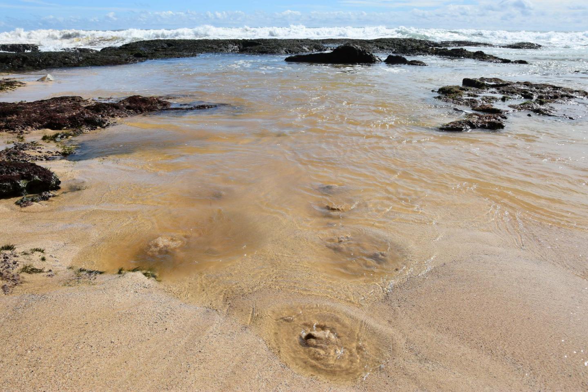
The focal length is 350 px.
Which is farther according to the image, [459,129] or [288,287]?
[459,129]

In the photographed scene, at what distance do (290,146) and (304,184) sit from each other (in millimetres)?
1939

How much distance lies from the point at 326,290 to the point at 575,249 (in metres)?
3.00

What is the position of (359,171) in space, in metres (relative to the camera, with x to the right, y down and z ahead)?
(1.16, -0.43, 6.08)

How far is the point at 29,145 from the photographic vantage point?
6.95 metres

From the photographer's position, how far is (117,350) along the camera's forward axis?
7.85 feet

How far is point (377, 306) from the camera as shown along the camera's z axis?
10.3 ft

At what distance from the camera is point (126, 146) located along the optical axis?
7.14m

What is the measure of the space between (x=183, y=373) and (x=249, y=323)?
687mm

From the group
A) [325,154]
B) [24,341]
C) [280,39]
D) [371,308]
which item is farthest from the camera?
[280,39]

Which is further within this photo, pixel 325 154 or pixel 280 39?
pixel 280 39

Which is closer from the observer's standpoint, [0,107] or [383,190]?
[383,190]

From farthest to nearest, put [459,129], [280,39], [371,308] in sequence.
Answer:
1. [280,39]
2. [459,129]
3. [371,308]

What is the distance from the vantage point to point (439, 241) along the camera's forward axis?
4.11 meters

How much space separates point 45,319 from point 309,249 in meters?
2.48

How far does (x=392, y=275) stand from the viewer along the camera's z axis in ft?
11.7

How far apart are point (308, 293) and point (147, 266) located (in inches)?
67.4

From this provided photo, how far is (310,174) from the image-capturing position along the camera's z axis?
5.93m

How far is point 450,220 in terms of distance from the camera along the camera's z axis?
455 centimetres

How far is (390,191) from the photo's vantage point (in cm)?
538

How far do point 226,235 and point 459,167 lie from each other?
14.5ft

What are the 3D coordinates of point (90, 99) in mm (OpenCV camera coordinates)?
(-6618, -3120, 11211)

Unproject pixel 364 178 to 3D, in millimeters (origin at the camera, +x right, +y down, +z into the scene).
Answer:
(1196, -300, 5832)
